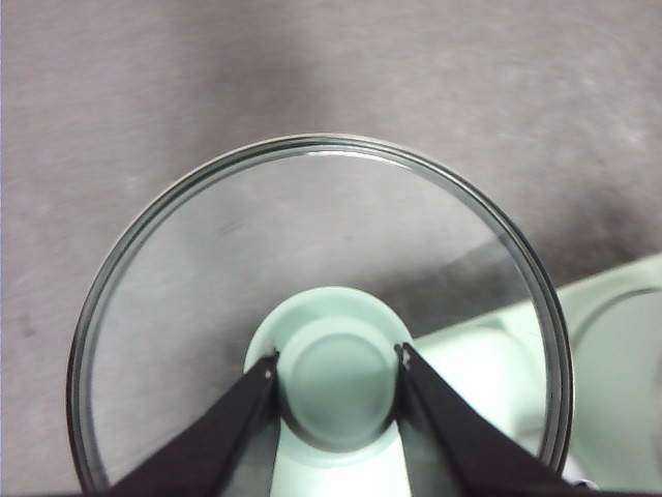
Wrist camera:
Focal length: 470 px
Please report the distance between the lens and the point at column 461, row 179. Report lengths in meters. No need to be exact. Digits only. -> 0.16
How far is the point at column 214, row 357 from where the picture was taken? Report lengths in meters. No need to be exact. Digits only. -> 0.34
Between the point at column 605, row 395 and the point at column 282, row 82, how much farther out is the latter? Report lengths in meters. No need to be exact. Digits only. -> 0.12
How far back from the lens is the point at column 592, row 122? Report lengths in meters. No need to be exact. Digits only. -> 0.40
What's the as-the-crow-flies distance from the point at column 282, row 82 to the point at column 99, row 231? Report lengths in meters. No need to be exact. Digits only. -> 0.18
